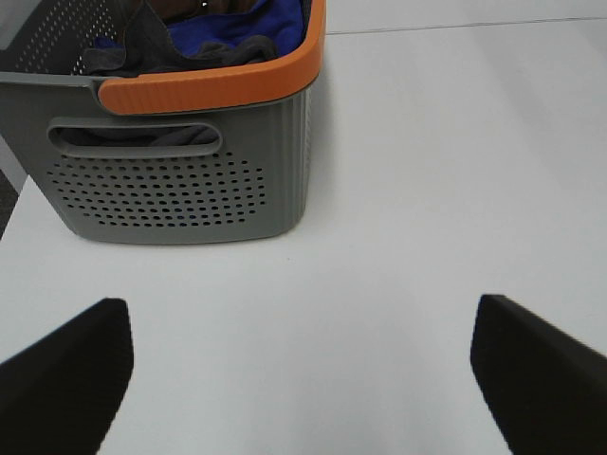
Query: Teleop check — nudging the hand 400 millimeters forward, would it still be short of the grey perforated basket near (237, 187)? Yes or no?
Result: No.
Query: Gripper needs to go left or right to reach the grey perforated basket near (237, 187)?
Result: Left.
